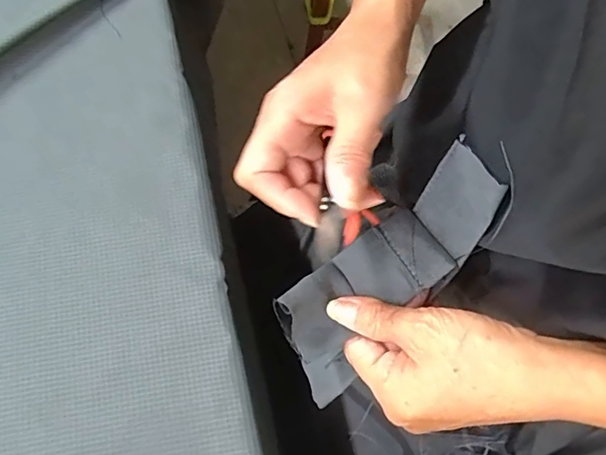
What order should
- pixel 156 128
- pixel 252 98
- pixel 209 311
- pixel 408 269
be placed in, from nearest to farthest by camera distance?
pixel 408 269 < pixel 209 311 < pixel 156 128 < pixel 252 98

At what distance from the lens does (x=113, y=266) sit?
338mm

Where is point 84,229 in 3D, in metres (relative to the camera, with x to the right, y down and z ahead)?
(-0.157, 0.002, 0.342)

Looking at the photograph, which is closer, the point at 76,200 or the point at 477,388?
the point at 477,388

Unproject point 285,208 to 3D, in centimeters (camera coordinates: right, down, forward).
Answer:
(-0.8, -0.9, 22.8)

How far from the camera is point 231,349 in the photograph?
1.019ft

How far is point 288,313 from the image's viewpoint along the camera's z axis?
24.5cm

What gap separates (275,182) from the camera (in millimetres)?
226

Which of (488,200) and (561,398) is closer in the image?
(561,398)

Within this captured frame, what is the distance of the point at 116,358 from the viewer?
316 millimetres

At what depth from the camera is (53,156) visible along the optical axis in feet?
1.198

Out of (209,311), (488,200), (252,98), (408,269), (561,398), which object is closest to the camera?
(561,398)

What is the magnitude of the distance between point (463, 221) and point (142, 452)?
0.233m

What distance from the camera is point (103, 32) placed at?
41.3 cm

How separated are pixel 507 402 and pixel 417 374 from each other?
39 millimetres

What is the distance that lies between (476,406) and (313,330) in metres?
0.087

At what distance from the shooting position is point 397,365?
0.229 metres

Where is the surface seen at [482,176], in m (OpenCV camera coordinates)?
(0.087, -0.025, 0.229)

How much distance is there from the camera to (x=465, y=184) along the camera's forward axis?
239 mm

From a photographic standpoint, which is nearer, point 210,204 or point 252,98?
point 210,204

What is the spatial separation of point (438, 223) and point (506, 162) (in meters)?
0.050

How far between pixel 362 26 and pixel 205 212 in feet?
0.574

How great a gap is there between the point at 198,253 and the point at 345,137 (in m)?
0.160
